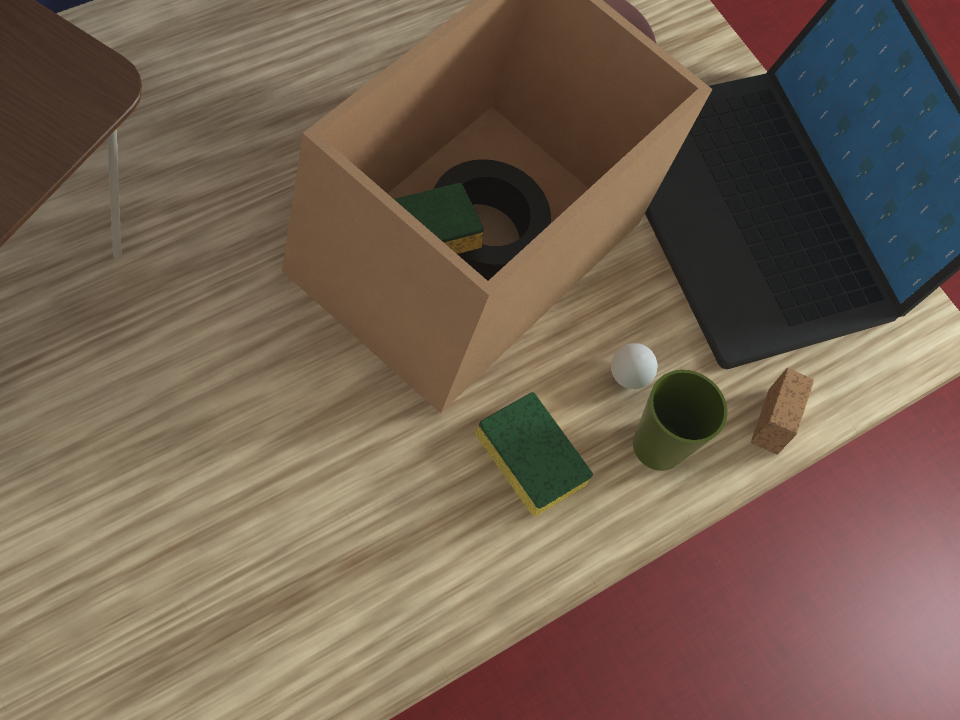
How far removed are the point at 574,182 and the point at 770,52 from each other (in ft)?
3.651

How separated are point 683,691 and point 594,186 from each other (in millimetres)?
940

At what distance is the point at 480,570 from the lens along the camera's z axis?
1.270 m

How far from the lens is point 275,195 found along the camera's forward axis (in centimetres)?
139.9

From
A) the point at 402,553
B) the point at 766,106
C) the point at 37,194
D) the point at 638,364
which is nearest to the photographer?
the point at 37,194

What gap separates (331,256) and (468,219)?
13.2 centimetres

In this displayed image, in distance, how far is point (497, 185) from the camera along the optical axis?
1405mm

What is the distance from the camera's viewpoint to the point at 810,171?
1.521 m

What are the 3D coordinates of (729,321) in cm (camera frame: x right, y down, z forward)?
(24.0, -3.7, 142.0)

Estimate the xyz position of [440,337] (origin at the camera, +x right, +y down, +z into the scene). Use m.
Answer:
(-0.033, -0.019, 1.236)

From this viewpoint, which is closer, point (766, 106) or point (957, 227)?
point (957, 227)

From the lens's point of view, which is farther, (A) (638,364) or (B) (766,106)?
(B) (766,106)

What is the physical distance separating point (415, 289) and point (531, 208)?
220 millimetres

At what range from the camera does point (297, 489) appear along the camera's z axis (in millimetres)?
1270

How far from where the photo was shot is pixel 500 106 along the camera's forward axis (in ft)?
4.860

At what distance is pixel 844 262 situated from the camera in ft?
4.847

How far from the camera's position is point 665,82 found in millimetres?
1294
